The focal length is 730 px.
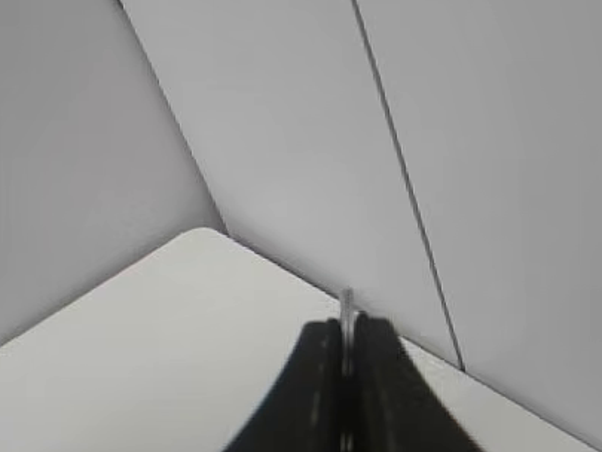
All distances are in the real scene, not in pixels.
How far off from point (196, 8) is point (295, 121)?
0.403ft

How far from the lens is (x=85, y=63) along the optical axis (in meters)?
0.73

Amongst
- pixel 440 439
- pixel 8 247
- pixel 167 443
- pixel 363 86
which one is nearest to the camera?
pixel 440 439

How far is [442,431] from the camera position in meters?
0.08

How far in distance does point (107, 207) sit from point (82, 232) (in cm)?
3.6

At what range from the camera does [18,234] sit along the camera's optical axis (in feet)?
2.44

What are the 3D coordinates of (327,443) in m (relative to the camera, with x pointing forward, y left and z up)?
(0.082, -0.003, -0.024)

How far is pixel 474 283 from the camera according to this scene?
17.33 inches

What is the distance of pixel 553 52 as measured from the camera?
0.950ft

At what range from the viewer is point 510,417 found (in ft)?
1.52

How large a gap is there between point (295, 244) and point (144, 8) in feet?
0.82

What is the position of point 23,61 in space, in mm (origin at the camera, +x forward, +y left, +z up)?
(699, 257, 153)

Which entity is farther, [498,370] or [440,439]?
[498,370]

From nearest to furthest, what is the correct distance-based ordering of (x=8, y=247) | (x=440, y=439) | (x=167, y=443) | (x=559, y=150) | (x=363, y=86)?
(x=440, y=439) < (x=559, y=150) < (x=363, y=86) < (x=167, y=443) < (x=8, y=247)

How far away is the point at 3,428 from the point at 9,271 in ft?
0.54

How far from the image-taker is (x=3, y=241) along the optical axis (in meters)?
0.74

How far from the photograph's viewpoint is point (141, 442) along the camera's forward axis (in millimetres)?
578

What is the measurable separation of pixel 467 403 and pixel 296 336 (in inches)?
6.74

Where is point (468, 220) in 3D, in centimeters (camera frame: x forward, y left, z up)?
(40.8, -9.5, 0.3)

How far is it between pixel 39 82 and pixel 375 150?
402mm

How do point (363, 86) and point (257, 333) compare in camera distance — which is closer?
point (363, 86)

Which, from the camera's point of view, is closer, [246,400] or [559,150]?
[559,150]

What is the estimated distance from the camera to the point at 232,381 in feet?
1.95
